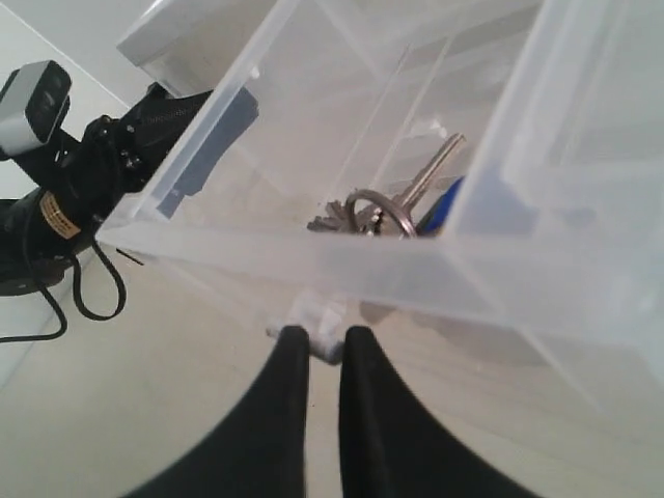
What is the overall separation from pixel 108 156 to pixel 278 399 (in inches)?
11.23

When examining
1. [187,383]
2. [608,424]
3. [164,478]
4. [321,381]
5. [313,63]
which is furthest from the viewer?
[187,383]

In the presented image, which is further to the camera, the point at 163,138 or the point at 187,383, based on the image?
the point at 187,383

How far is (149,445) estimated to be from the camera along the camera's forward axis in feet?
1.521

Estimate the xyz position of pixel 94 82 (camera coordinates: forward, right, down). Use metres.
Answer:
(0.888, -0.405, -0.248)

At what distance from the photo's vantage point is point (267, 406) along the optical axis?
0.082 meters

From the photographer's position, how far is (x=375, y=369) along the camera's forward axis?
3.75 inches

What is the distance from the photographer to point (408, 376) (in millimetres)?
307

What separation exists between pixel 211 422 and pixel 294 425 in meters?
0.367

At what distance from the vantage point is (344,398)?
105 mm

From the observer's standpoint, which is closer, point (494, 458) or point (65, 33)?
point (494, 458)

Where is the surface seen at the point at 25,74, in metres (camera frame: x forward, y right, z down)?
(0.333, -0.196, -0.098)

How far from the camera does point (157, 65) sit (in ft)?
1.138

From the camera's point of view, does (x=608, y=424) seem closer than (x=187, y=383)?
Yes

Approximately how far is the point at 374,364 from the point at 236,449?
35mm

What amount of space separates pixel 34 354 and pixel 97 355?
0.827ft

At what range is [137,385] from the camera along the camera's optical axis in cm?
54.6

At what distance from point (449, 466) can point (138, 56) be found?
345 mm

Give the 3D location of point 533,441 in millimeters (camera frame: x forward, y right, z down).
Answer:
(249, 98, 104)

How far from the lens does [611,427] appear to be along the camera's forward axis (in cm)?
23.1

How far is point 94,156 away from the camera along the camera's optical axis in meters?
0.329

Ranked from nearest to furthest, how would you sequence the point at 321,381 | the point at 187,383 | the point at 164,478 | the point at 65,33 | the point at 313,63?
the point at 164,478, the point at 313,63, the point at 321,381, the point at 187,383, the point at 65,33

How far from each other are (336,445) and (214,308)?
248 millimetres
